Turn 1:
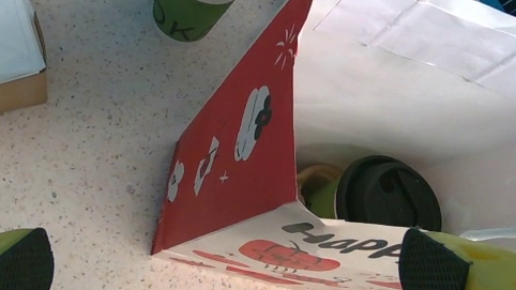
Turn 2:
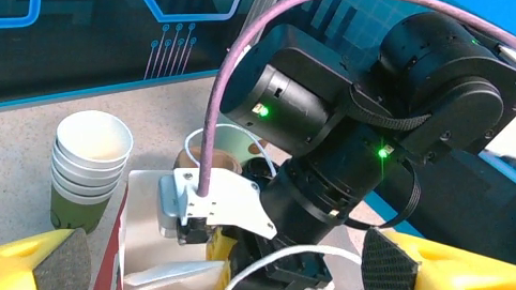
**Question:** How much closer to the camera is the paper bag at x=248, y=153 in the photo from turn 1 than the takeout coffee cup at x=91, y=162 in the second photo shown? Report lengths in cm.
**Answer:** 27.3 centimeters.

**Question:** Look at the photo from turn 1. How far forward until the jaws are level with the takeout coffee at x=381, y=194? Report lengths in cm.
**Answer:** About 17.8 centimeters.

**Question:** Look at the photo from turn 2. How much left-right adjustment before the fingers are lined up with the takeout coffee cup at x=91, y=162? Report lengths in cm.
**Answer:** Left: 15.2 centimeters.

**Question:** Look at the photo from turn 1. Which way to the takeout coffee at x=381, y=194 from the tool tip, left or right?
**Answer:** Right.

